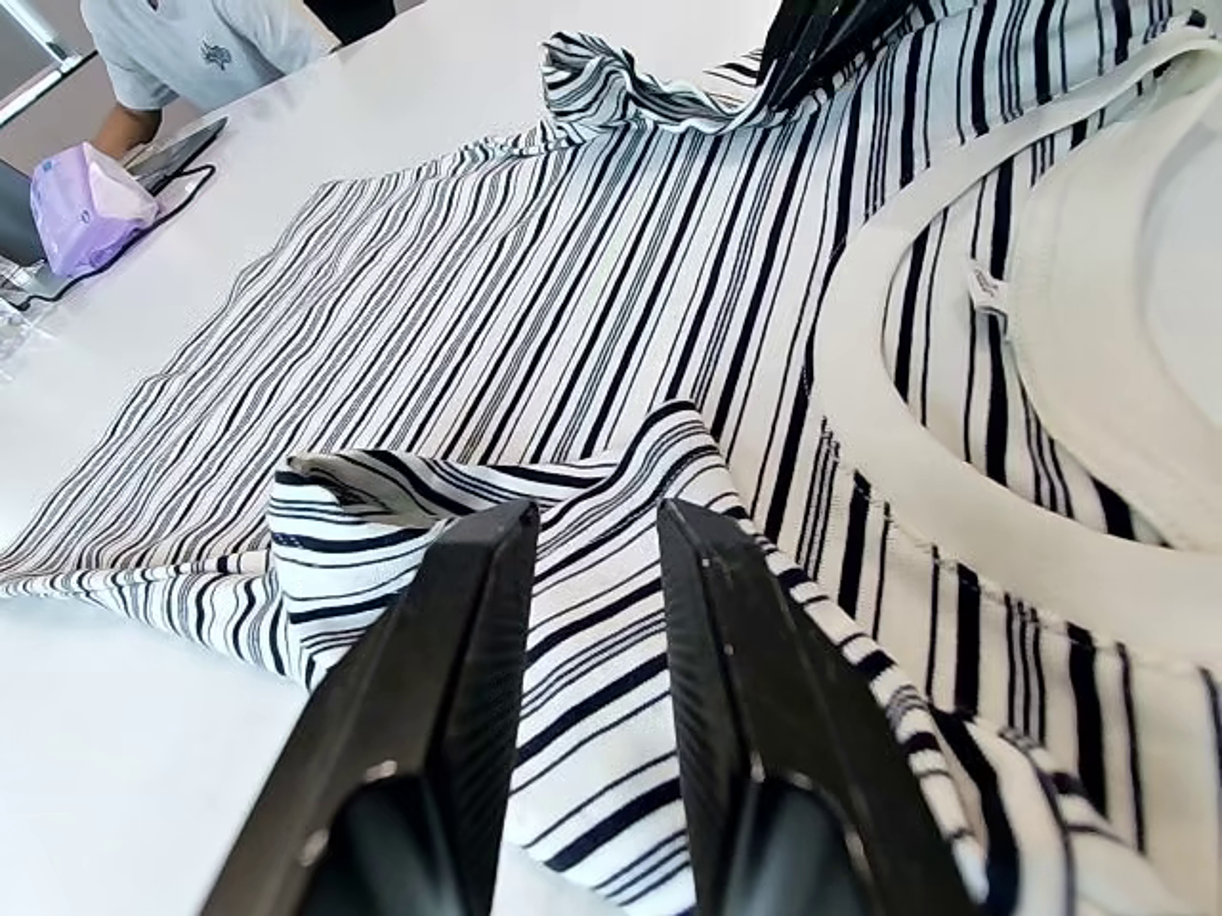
After the wrist spins the camera 360 degrees about its viewing axis, where does the purple bag at 86,201 appear, right or left?
A: left B: right
A

To get the sleeve at 138,90 centred in the shot as soon as possible, should the camera turn left or right?
A: right B: left
B

